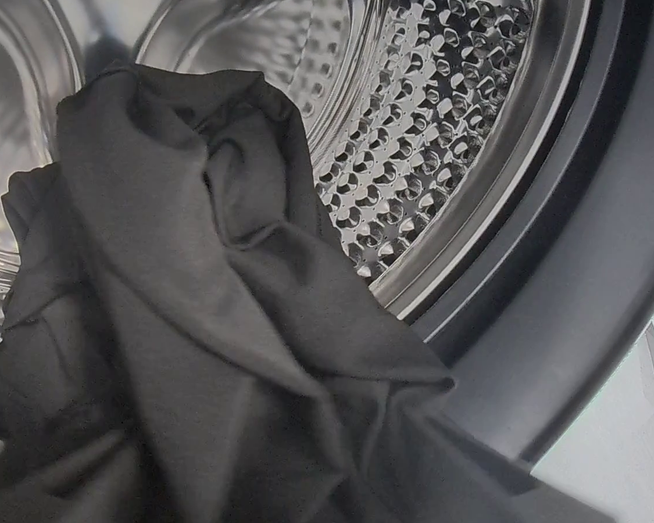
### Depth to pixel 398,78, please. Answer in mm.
272 mm

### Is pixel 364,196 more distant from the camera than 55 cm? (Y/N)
N

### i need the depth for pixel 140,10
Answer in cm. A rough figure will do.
13 cm

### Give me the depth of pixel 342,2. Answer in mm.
244 mm

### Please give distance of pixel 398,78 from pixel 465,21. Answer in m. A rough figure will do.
0.08 m

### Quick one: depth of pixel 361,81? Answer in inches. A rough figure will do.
12 in

